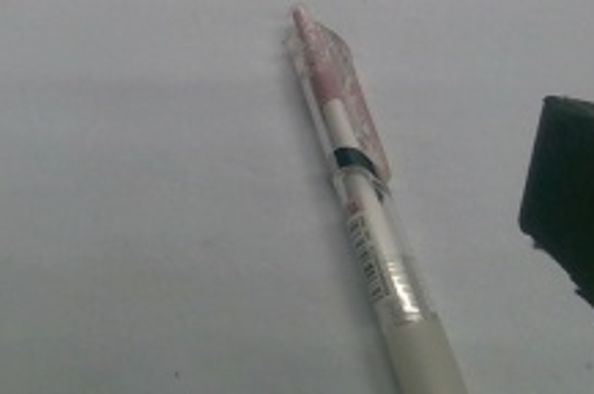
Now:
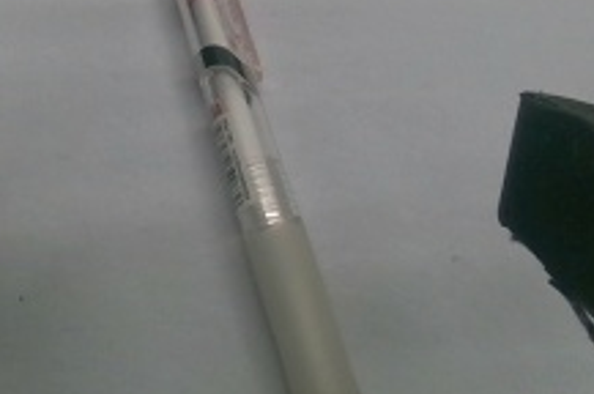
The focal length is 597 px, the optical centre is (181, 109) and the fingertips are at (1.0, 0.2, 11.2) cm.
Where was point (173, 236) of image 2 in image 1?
[314, 325]
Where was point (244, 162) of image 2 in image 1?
[382, 259]
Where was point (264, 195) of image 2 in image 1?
[403, 291]
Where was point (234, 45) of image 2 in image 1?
[364, 145]
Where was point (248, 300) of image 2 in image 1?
[388, 392]
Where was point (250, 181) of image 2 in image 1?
[389, 278]
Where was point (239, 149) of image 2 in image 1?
[377, 246]
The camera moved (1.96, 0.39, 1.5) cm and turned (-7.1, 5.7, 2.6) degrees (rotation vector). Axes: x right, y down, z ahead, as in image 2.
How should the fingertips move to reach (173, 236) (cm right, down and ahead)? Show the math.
In image 1: (314, 325)
Lens distortion: small
Without the rotation = (314, 325) rotated by (7.1, -5.7, -2.6) degrees = (257, 237)
Shift in x = 257 − 173 = 84 px
Pixels from centre = 257 − 181 = 76 px
Depth = (focal length × move right − pixels from centre × move ahead) / shift = (597 × 1.96 − 76 × 1.5) / 84 = (1170.12 − 114) / 84 = 1056.12 / 84 = 12.6 cm
Right of the camera = (x − centre x) × depth / focal length = (173 − 181) × 12.6 / 597 = -0.2 cm
Down from the camera = (y − centre y) × depth / focal length = (236 − 109) × 12.6 / 597 = 2.7 cm
From the fingertips = (right, down, depth) − fingertips = (-0.2, 2.7, 12.6) − (1.0, 0.2, 11.2) = (-1.2, 2.5, 1.4) cm
If I closed now, would that point be between the fingertips? no
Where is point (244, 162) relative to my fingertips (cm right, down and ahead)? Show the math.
In image 1: (382, 259)
Lens distortion: small
Without the rotation = (382, 259) rotated by (7.1, -5.7, -2.6) degrees = (319, 172)
Shift in x = 319 − 244 = 75 px
Pixels from centre = 319 − 181 = 138 px
Depth = (focal length × move right − pixels from centre × move ahead) / shift = (597 × 1.96 − 138 × 1.5) / 75 = (1170.12 − 207) / 75 = 963.12 / 75 = 12.8 cm
Right of the camera = (x − centre x) × depth / focal length = (244 − 181) × 12.8 / 597 = 1.4 cm
Down from the camera = (y − centre y) × depth / focal length = (162 − 109) × 12.8 / 597 = 1.1 cm
From the fingertips = (right, down, depth) − fingertips = (1.4, 1.1, 12.8) − (1.0, 0.2, 11.2) = (0.4, 0.9, 1.6) cm
If I closed now, would that point be between the fingertips? maybe
